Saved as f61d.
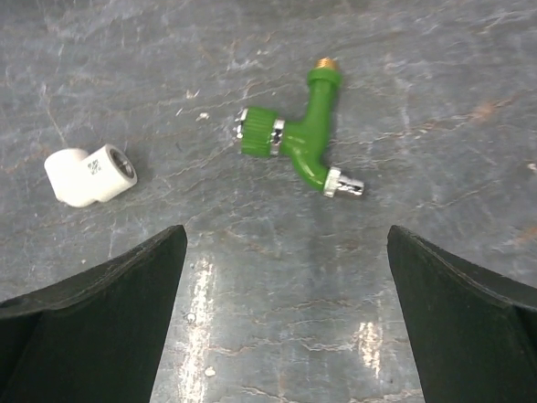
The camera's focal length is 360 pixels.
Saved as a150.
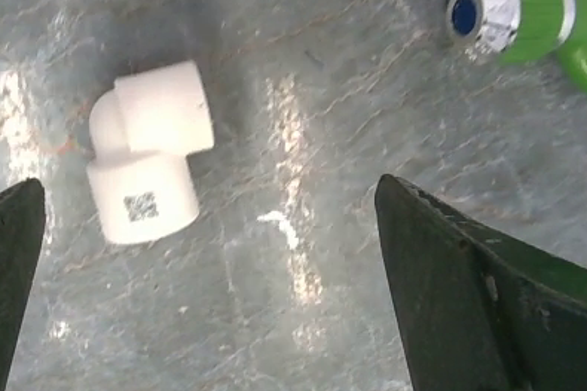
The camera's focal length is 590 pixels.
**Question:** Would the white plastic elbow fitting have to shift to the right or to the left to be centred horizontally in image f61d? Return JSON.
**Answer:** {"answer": "right"}

